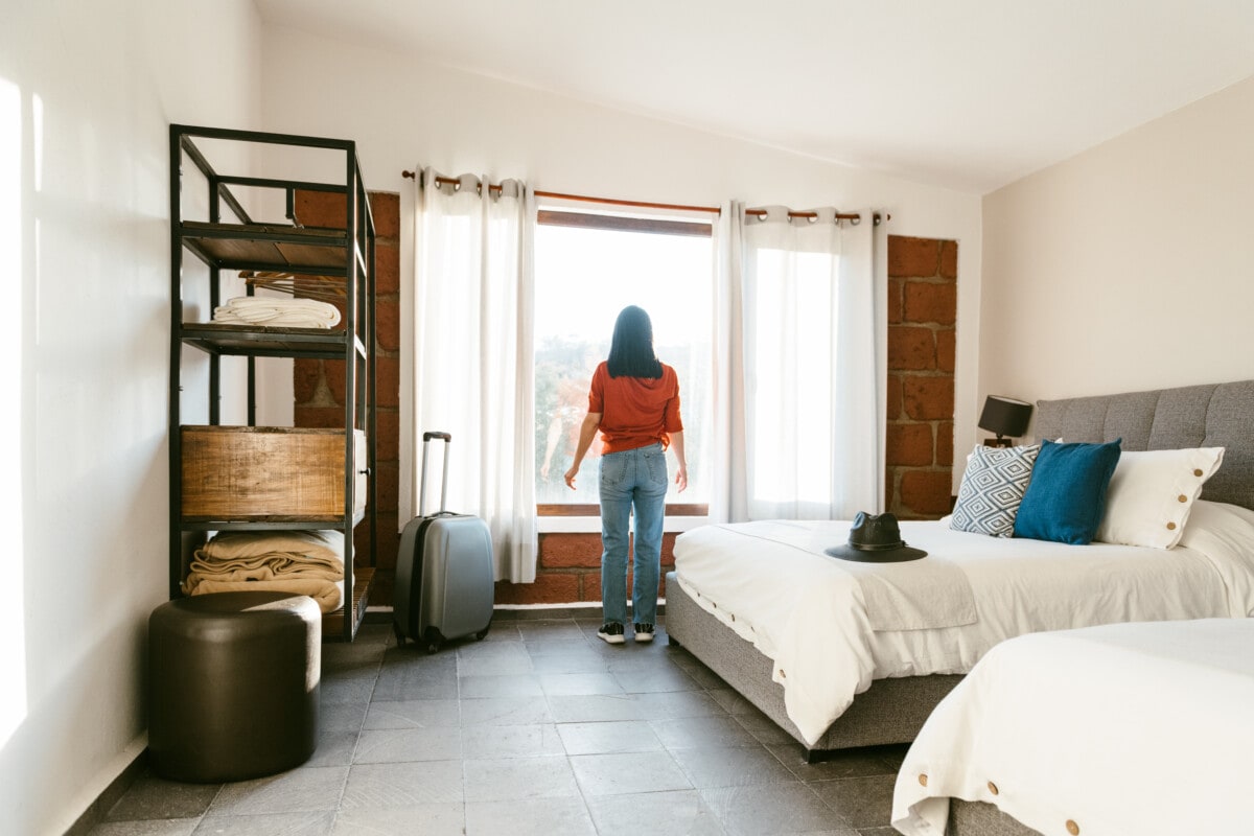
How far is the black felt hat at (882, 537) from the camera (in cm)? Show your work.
Endpoints: (825, 553), (927, 553)
True size ≈ 32.1 cm
Size in pixels = 927 - 825 = 102 px
Focal length ≈ 820 px
Depth = focal length · true size / size in pixels = 820 · 32.1 / 102 = 258.1 cm
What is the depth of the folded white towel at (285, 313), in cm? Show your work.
Endpoints: (215, 309), (341, 314)
True size ≈ 39.7 cm
Size in pixels = √((341 - 215)² + (314 - 309)²) = 126 px
Depth = focal length · true size / size in pixels = 820 · 39.7 / 126 = 258.4 cm
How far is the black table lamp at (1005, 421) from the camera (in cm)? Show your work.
Endpoints: (1009, 397), (996, 447)
True size ≈ 27.3 cm
Size in pixels = √((1009 - 996)² + (447 - 397)²) = 52 px
Depth = focal length · true size / size in pixels = 820 · 27.3 / 52 = 430.5 cm
